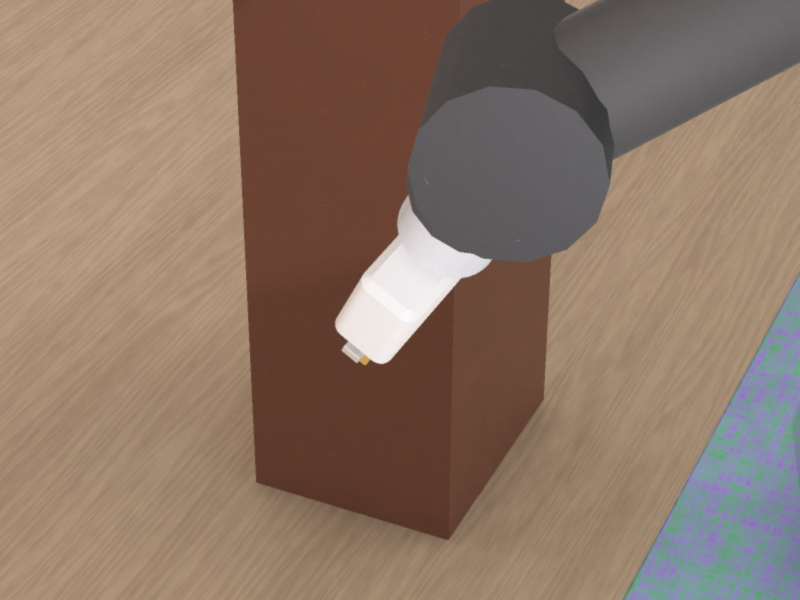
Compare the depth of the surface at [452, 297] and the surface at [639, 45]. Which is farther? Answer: The surface at [452, 297].
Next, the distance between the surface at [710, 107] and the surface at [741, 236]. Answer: 1.96 m.
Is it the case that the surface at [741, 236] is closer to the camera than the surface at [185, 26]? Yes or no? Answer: Yes.
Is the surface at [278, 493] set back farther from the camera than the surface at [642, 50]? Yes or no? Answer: Yes.
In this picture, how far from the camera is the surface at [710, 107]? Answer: 0.95 m.
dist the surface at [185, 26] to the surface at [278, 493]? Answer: 1.33 m.
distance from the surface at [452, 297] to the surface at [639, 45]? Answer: 1.20 m.
